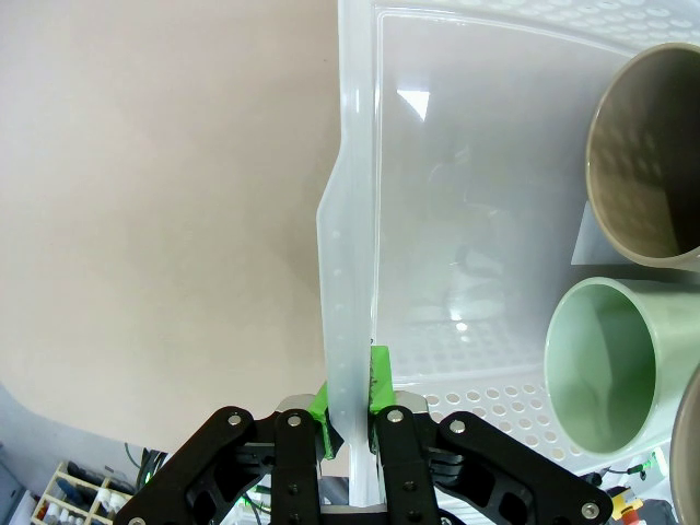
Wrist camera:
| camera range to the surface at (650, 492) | 47.4 centimeters |
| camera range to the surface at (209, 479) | 8.7 centimeters |
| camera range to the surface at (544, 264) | 20.7 centimeters |
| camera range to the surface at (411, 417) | 10.2 centimeters |
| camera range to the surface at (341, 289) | 9.9 centimeters |
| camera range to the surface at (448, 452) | 9.3 centimeters |
